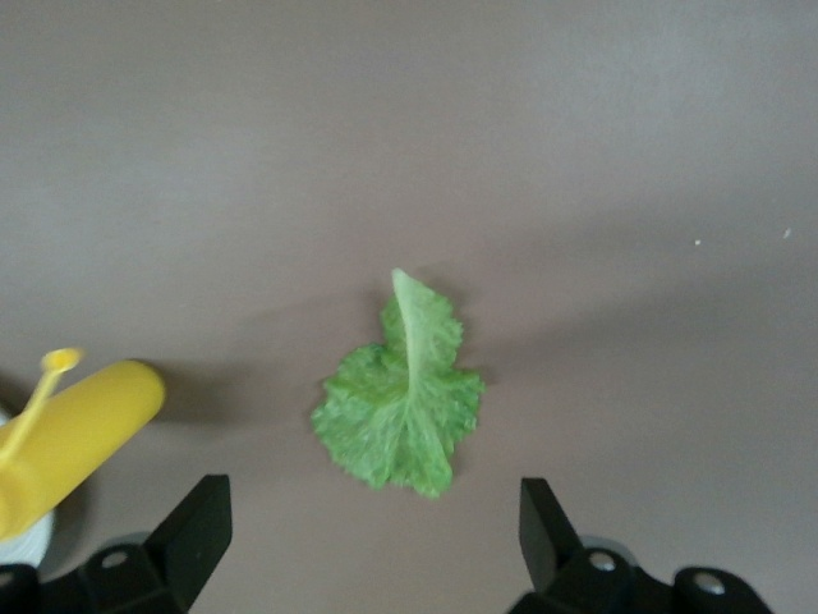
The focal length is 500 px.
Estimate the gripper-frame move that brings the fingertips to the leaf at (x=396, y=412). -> 0.2 cm to the right; 3.3 cm down; 17.9 cm forward
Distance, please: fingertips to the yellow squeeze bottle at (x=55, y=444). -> Roughly 18.1 cm
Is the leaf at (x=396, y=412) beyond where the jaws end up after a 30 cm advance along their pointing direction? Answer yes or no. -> No
